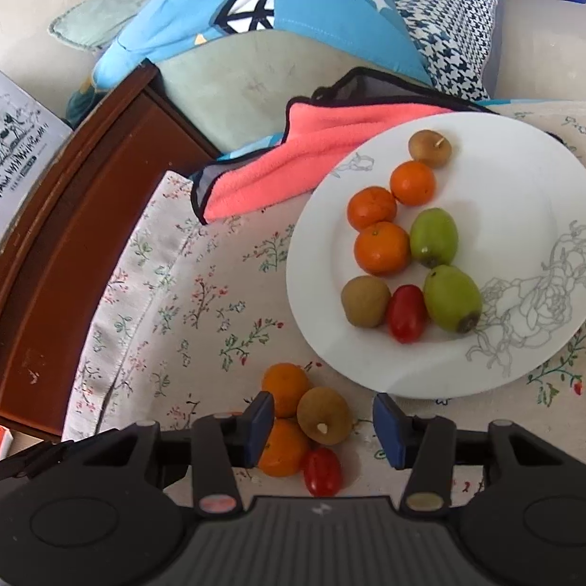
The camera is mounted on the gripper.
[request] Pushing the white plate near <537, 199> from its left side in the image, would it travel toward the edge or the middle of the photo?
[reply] The edge
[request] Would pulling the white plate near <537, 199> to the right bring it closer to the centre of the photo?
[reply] No
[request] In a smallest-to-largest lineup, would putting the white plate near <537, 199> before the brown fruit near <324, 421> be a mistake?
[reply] Yes
